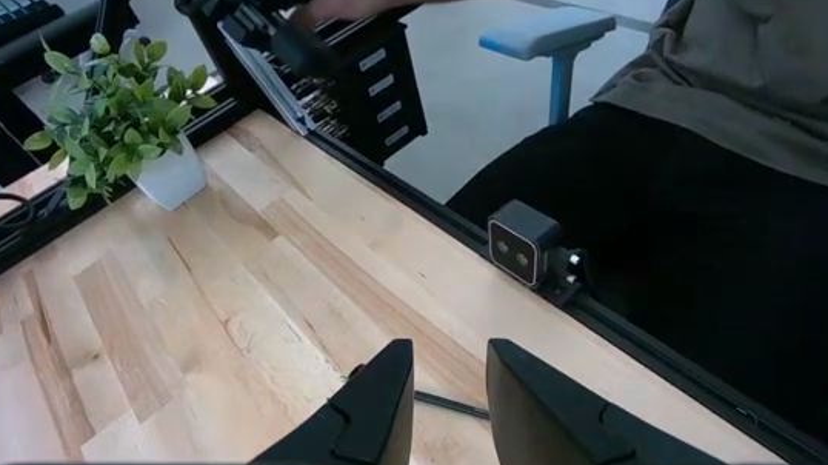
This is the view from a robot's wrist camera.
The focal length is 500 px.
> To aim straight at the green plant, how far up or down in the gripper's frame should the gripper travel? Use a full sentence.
In the tool frame, the up-or-down offset from the tool line to the green plant is 20mm up.
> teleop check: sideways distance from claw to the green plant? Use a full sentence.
The side offset from the fingertips to the green plant works out to 266mm to the left.
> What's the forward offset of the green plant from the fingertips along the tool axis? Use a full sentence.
The approach depth from the fingertips to the green plant is about 351mm.
